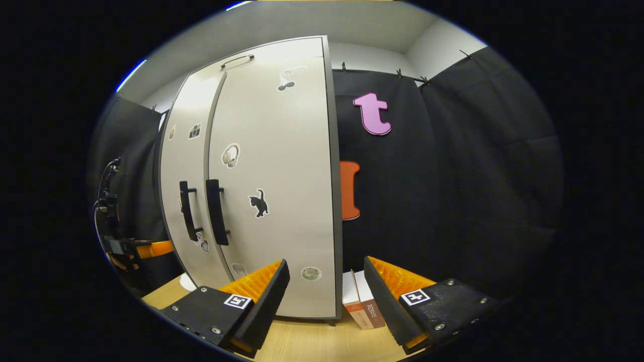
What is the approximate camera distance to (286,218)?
0.897ft

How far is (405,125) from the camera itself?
0.711m

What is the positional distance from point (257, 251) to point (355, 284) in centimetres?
27.8

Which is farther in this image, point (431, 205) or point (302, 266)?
point (431, 205)

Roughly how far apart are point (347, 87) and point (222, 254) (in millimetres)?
980

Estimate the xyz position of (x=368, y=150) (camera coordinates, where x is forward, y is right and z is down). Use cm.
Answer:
(72.0, 21.6, -18.4)

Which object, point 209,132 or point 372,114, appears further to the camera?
point 372,114

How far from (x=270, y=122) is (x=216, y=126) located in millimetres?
126

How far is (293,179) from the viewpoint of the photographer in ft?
0.893

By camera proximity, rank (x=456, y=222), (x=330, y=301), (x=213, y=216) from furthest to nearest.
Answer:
1. (x=456, y=222)
2. (x=330, y=301)
3. (x=213, y=216)

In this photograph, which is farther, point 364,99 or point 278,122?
point 364,99

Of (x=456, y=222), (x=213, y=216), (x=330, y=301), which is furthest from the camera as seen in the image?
(x=456, y=222)

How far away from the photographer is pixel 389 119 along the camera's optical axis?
0.717 m

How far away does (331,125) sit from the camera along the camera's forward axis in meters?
0.275

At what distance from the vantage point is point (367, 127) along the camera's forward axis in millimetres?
716

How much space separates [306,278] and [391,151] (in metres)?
0.698

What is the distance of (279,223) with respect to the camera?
0.896 feet

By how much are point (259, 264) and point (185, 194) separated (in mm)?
217

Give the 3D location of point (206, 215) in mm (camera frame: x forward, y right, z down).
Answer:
(268, -244, 74)

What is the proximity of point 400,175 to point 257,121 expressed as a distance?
67.4 cm

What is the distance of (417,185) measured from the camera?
704 millimetres

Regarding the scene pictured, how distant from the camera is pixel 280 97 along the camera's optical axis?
27.0cm

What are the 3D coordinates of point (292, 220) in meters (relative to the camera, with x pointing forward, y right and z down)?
(0.274, -0.054, 0.071)
